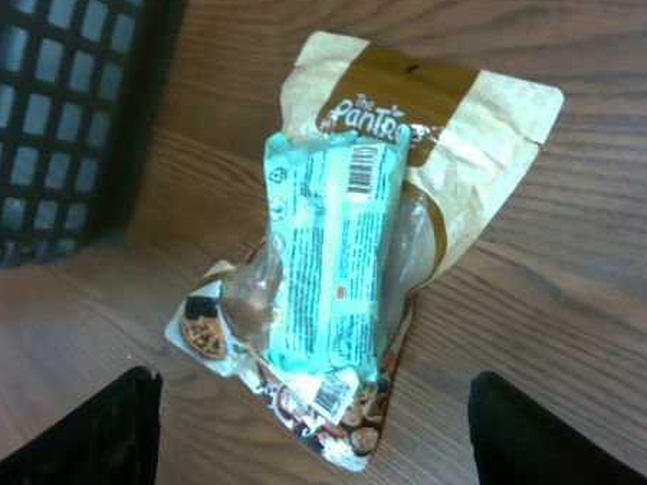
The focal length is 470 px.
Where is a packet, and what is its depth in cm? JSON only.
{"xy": [476, 115], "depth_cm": 23.1}
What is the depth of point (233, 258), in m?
0.335
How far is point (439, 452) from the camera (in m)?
0.242
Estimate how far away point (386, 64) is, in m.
0.261
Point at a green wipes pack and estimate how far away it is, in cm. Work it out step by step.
Location: (335, 176)
Opposite edges: (337, 136), (337, 369)
Span in pixels = 369 - 136 = 233 px
Real span ≈ 11.6 cm
Depth = focal length · real span / span in pixels = 470 · 11.6 / 233 = 23.4 cm
